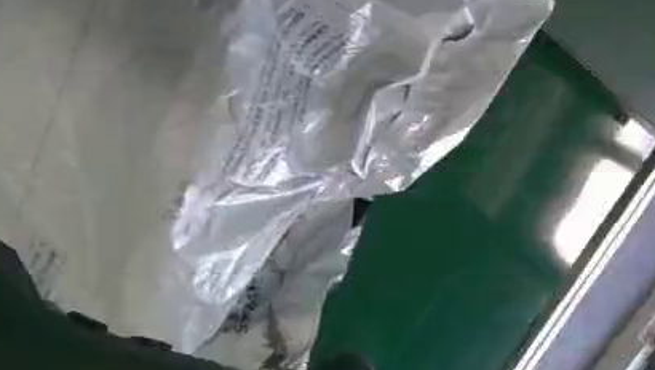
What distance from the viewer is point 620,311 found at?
2.659m

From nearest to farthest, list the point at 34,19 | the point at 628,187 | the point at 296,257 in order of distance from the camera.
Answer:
the point at 34,19, the point at 296,257, the point at 628,187

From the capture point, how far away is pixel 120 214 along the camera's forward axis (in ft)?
1.100

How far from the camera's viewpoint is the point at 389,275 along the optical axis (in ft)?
1.931

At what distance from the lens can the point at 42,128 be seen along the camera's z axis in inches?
12.32

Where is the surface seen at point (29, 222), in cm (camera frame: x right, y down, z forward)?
(-13.0, 1.8, 33.3)

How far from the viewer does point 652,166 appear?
0.707 m

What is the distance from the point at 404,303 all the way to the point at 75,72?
0.390m

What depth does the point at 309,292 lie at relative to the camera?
1.488 ft

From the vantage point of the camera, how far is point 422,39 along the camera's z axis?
0.338m

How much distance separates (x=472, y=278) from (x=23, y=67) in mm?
455

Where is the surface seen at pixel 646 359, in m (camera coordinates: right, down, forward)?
(1.316, 0.725, 2.652)

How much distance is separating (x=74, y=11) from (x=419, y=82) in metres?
0.161

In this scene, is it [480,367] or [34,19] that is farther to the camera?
[480,367]

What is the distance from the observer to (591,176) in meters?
0.657

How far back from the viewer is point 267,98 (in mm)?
327

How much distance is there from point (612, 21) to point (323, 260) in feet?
0.837

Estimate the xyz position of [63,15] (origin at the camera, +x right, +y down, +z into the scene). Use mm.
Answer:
(-98, -64, 289)

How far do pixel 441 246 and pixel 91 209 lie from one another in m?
0.341

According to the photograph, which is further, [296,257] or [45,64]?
[296,257]

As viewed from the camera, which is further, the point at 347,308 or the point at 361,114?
the point at 347,308

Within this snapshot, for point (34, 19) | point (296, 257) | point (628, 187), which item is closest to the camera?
point (34, 19)

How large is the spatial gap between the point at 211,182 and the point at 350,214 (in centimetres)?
15.8
